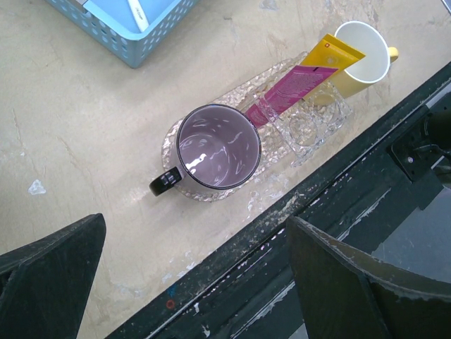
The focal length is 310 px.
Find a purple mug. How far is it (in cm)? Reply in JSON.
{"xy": [217, 155], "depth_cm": 39.2}
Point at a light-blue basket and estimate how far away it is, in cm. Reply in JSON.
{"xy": [103, 17], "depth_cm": 30.7}
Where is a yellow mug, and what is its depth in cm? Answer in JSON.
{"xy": [366, 72], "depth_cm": 38.2}
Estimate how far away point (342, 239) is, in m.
0.42
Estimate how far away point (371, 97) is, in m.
0.49
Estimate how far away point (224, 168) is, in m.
0.39
